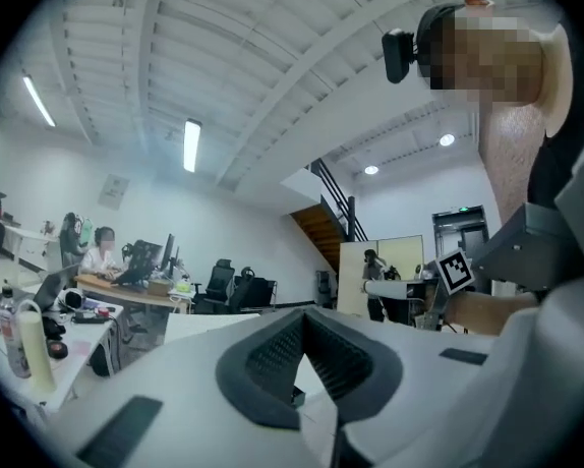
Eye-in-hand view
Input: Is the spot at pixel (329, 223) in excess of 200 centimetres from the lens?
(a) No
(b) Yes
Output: b
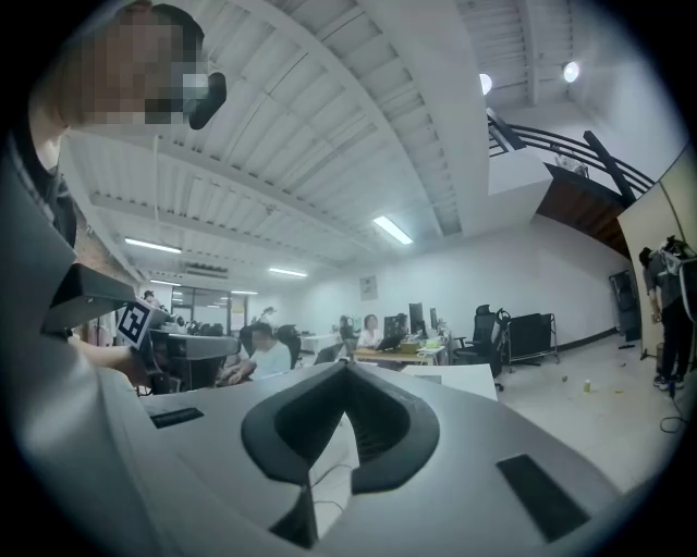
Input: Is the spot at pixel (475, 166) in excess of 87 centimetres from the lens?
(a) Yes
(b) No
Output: a
